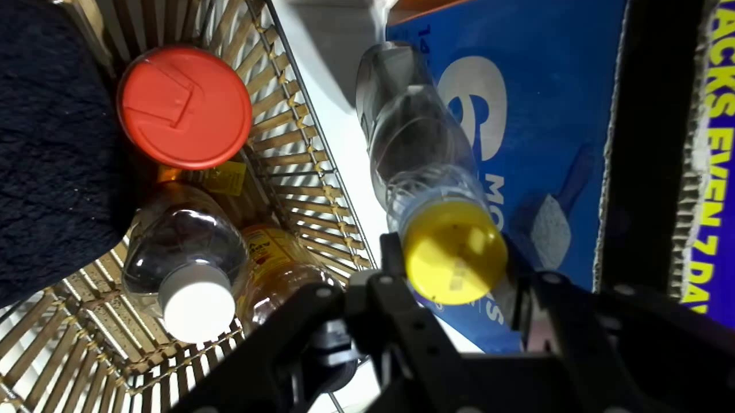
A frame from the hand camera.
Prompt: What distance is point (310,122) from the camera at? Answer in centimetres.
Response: 31.0 centimetres or so.

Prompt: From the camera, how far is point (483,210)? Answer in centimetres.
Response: Point (483,210) sits about 15.5 centimetres away.

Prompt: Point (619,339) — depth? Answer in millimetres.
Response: Roughly 116 millimetres from the viewpoint.

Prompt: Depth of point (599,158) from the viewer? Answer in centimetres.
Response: The depth is 22.9 centimetres.

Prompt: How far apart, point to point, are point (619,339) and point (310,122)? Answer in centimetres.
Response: Close to 24.6 centimetres.

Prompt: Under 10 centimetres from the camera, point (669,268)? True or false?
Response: False.

